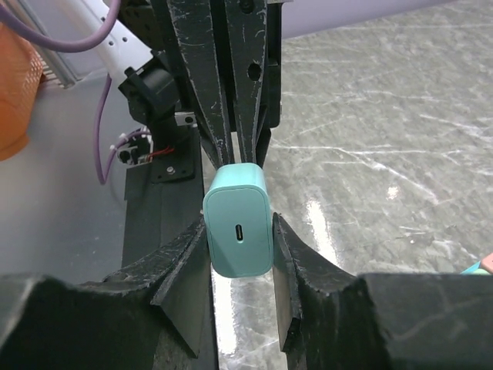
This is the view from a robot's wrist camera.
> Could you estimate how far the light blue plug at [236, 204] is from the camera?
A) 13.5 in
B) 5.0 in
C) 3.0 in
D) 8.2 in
B)
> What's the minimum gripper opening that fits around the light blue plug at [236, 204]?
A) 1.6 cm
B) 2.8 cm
B)
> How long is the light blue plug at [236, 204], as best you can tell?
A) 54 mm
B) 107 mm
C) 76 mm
A)
